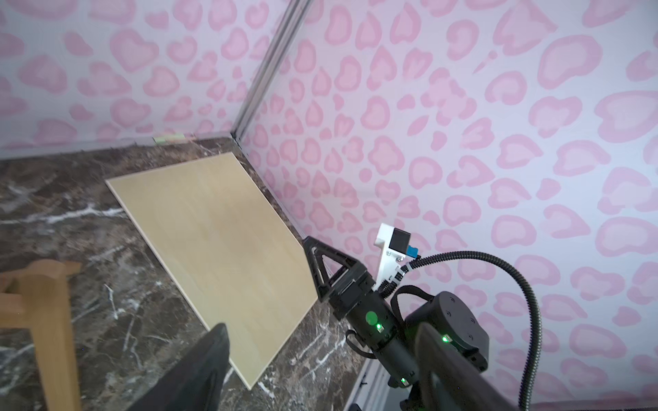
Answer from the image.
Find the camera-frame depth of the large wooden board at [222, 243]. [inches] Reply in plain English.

The large wooden board at [222, 243] is at a depth of 20.0 inches.

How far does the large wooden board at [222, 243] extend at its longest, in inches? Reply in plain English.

Measured along its longest side, the large wooden board at [222, 243] is about 17.6 inches.

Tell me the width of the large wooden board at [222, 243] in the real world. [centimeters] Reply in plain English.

Measured across, the large wooden board at [222, 243] comes to 28.1 centimeters.

